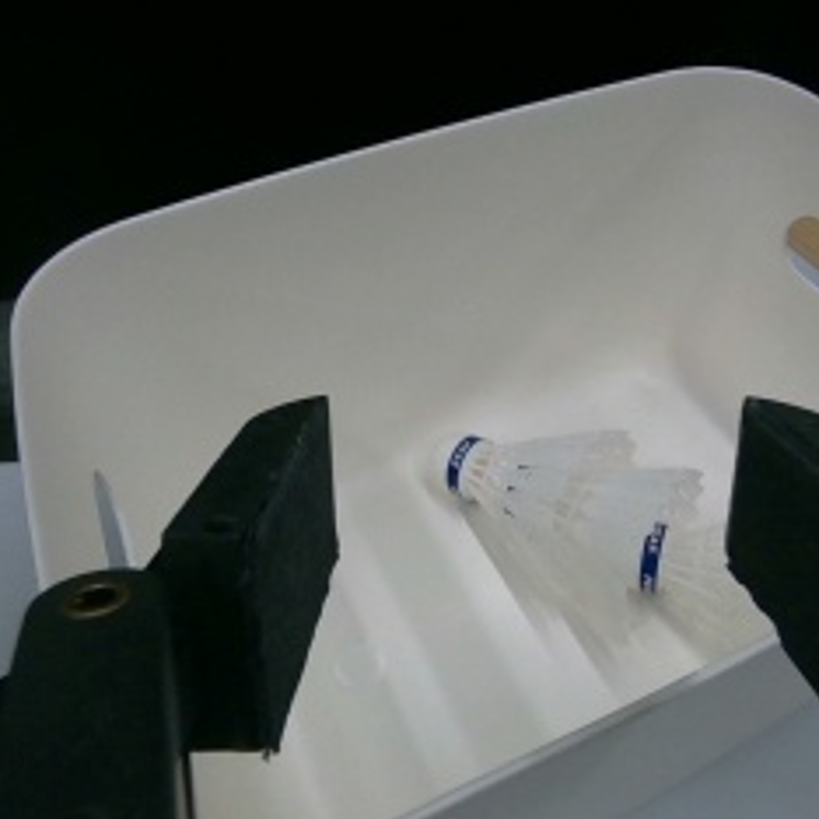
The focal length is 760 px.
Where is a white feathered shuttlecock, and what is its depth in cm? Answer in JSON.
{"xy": [596, 537], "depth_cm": 26.8}
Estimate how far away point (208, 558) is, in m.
0.065
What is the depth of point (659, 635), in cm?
27.7
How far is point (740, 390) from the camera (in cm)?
33.3
